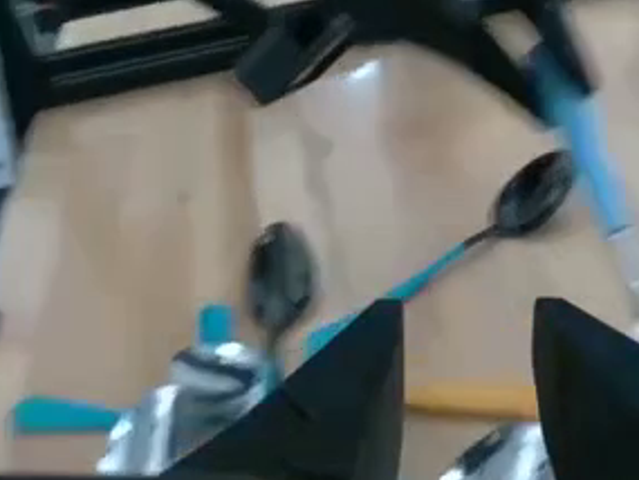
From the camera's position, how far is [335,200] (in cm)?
48.5

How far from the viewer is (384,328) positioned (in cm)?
9.4

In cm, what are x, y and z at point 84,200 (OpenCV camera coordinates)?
(-16.6, -2.9, 53.7)

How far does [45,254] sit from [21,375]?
3.98 inches

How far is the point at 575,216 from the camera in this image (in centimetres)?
43.3

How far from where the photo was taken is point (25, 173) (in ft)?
1.899

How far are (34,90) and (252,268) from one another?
0.324m

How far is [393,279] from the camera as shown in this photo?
1.390ft

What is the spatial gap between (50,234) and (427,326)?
0.273 metres

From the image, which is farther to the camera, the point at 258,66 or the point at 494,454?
the point at 494,454

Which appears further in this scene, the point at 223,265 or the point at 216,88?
the point at 216,88

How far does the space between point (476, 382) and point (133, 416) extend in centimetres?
16.6

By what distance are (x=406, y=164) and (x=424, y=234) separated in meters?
0.073

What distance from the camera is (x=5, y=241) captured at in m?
0.520

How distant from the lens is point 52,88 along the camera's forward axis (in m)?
0.645

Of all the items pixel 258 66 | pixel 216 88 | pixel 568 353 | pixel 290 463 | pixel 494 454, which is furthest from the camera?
pixel 216 88

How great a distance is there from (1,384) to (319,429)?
0.399m

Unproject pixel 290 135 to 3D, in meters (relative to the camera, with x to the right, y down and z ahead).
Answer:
(-0.021, -0.079, 0.551)

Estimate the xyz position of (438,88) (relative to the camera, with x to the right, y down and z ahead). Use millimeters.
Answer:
(95, -120, 563)

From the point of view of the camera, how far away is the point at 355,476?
0.206 feet

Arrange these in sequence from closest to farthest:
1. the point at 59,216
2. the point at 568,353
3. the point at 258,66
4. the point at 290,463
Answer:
the point at 290,463 < the point at 568,353 < the point at 258,66 < the point at 59,216

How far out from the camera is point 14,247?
1.677 feet

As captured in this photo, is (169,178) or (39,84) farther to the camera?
(39,84)
